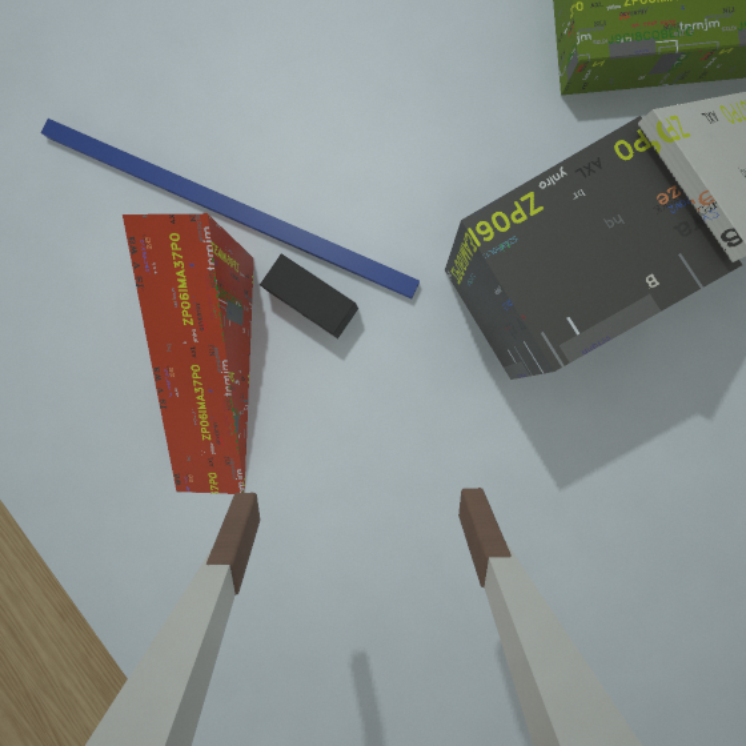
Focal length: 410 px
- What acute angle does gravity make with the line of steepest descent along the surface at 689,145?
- 60 deg.
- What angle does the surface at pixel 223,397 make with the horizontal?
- 23 deg.
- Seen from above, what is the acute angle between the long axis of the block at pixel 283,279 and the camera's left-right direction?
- 34 deg.
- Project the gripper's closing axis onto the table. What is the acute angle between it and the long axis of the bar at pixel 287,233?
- 26 deg.
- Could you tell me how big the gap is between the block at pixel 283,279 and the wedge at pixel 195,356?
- 10 millimetres.
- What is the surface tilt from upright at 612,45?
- 90 deg.
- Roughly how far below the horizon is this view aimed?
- 85 deg.
